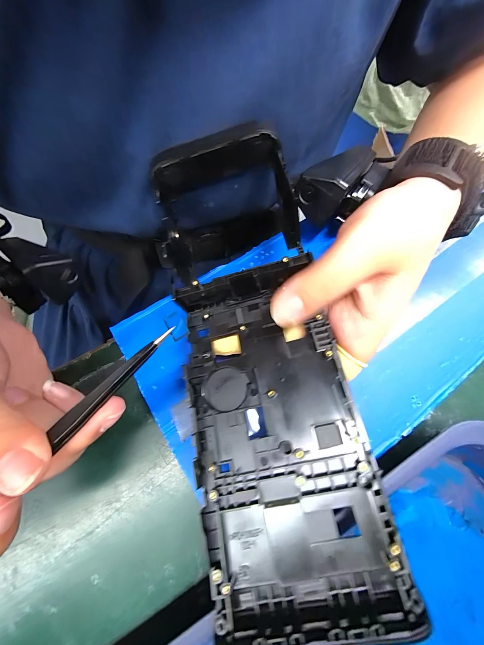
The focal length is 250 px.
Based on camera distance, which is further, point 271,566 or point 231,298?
point 231,298

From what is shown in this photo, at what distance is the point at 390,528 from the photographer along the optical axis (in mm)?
90

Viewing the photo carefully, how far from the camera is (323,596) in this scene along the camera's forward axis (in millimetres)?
92

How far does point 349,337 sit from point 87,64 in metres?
0.17

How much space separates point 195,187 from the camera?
0.502 feet

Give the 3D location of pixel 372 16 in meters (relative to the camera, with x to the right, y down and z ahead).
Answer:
(0.066, -0.153, 0.120)

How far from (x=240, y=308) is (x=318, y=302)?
0.05 meters

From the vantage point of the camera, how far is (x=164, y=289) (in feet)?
0.87

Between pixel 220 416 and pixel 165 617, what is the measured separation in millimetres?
103

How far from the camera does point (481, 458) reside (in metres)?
0.13

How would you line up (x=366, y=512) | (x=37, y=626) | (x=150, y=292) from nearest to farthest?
(x=366, y=512)
(x=37, y=626)
(x=150, y=292)

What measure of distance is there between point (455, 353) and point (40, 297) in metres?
0.28

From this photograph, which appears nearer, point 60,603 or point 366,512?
point 366,512

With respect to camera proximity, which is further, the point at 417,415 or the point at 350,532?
the point at 417,415

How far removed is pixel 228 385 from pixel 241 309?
42 millimetres

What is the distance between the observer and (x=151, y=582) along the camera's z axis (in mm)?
129

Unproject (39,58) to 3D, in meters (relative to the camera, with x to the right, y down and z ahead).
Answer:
(-0.080, -0.105, 0.103)

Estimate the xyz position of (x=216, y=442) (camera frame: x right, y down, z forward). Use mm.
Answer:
(-11, 57, 118)

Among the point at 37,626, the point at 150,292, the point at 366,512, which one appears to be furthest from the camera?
the point at 150,292

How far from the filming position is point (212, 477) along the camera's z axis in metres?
0.11

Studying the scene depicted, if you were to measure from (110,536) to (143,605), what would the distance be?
3.5 cm

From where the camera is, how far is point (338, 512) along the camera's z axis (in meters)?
0.10

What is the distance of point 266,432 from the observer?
116 millimetres
